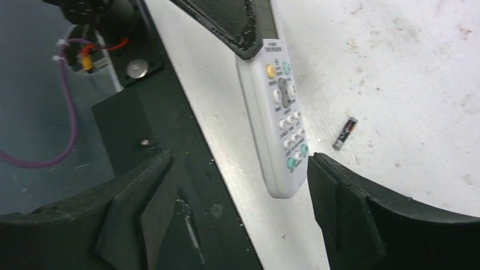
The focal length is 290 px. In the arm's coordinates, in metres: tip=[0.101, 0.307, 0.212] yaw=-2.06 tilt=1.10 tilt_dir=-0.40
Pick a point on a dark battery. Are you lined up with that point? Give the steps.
Dark battery: at (351, 123)
Going straight down, the gripper lands at: (273, 172)
Error right in the picture ~ 0.095 m
Error up in the picture ~ 0.057 m
Picture right, in the arm's axes = (cos(yaw), sin(yaw)) = (cos(-2.06), sin(-2.06)) = (-0.470, -0.883)
Picture up, in the arm's axes = (-sin(yaw), cos(yaw)) = (0.883, -0.470)
Move = error right * picture right + error up * picture up = 0.095 * (-0.470, -0.883) + 0.057 * (0.883, -0.470) = (0.006, -0.111) m
New position = tip + move = (0.101, 0.307) + (0.006, -0.111) = (0.107, 0.196) m
Length of the move = sqrt(0.006**2 + (-0.111)**2) = 0.111 m
Lined up (within 0.02 m)? 0.111 >= 0.02, so no
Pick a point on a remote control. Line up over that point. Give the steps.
Remote control: at (266, 78)
Going straight down, the gripper lands at: (273, 172)
Error right in the picture ~ 0.014 m (measured in the arm's xy plane; from this camera angle, the point appears left of the landing spot)
Error up in the picture ~ 0.040 m
Picture right, in the arm's axes = (cos(yaw), sin(yaw)) = (cos(-2.06), sin(-2.06)) = (-0.470, -0.883)
Picture up, in the arm's axes = (-sin(yaw), cos(yaw)) = (0.883, -0.470)
Move = error right * picture right + error up * picture up = 0.014 * (-0.470, -0.883) + 0.040 * (0.883, -0.470) = (0.029, -0.031) m
New position = tip + move = (0.101, 0.307) + (0.029, -0.031) = (0.130, 0.276) m
Length of the move = sqrt(0.029**2 + (-0.031)**2) = 0.042 m
Lined up to begin with (within 0.02 m)? 0.042 >= 0.02, so no
